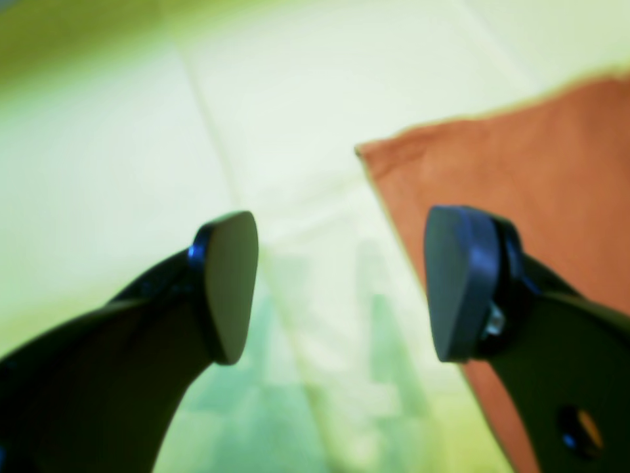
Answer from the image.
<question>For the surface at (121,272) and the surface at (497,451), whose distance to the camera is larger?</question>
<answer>the surface at (121,272)</answer>
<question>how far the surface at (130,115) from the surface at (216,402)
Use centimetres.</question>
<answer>approximately 20.1 cm</answer>
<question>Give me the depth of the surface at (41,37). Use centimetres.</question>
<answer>approximately 30.0 cm</answer>
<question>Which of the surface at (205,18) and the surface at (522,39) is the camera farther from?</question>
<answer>the surface at (205,18)</answer>
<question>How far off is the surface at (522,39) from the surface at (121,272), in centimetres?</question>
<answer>approximately 30.7 cm</answer>
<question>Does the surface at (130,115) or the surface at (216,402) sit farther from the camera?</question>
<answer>the surface at (130,115)</answer>
